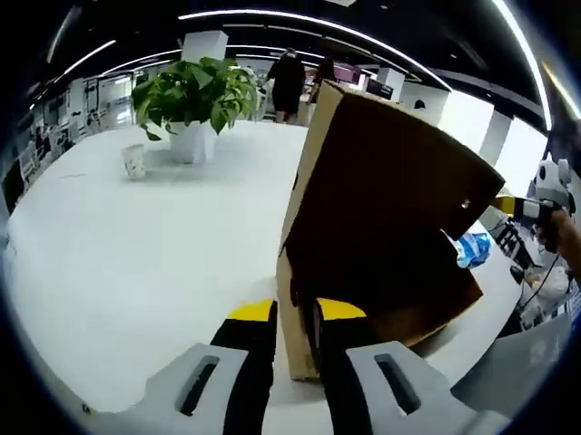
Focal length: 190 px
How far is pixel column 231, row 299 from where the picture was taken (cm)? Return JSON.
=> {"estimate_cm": 22.4}
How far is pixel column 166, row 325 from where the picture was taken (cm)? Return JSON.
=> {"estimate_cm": 16.8}
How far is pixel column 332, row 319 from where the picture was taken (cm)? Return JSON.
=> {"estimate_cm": 8.6}
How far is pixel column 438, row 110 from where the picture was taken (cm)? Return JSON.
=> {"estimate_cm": 394.4}
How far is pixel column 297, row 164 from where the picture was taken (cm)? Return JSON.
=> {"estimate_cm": 57.9}
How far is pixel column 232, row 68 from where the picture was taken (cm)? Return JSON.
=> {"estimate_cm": 38.2}
